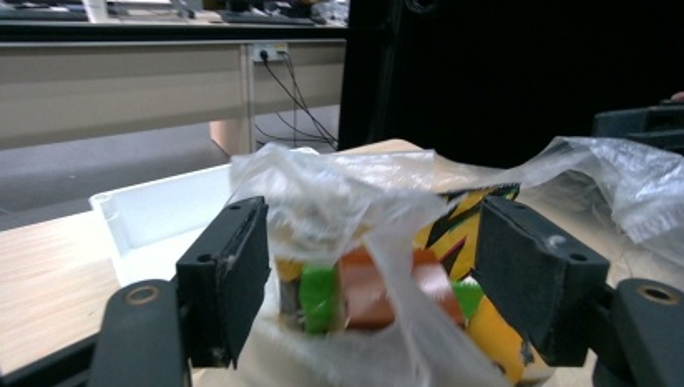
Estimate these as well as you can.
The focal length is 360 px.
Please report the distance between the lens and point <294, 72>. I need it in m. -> 1.83
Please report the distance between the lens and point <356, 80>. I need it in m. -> 1.50
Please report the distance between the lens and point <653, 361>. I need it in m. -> 0.05
